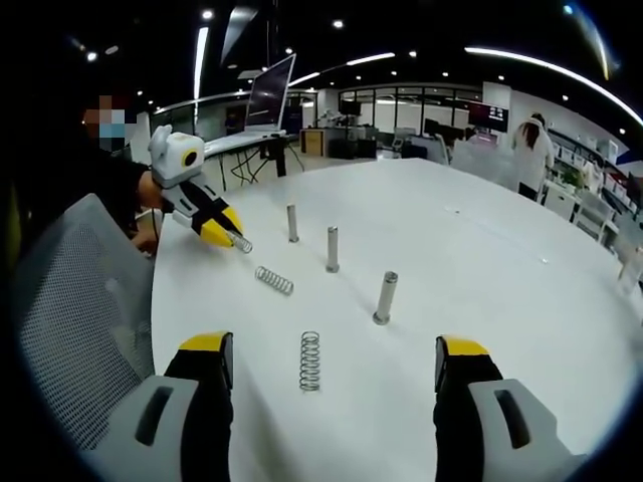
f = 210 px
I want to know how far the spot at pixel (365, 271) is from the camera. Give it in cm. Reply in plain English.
The range from the camera to the spot at pixel (365, 271) is 26cm.
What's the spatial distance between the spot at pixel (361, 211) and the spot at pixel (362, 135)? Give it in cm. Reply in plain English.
The distance separating the spot at pixel (361, 211) and the spot at pixel (362, 135) is roughly 489cm.
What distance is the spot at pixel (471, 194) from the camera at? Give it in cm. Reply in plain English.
From where the picture was taken, the spot at pixel (471, 194) is about 56cm away.
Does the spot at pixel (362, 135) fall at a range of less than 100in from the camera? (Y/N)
N
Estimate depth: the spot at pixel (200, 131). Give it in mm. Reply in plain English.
The camera is separated from the spot at pixel (200, 131) by 4193mm.
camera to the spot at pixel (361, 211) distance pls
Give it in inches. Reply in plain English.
The z-distance from the camera to the spot at pixel (361, 211) is 16in.
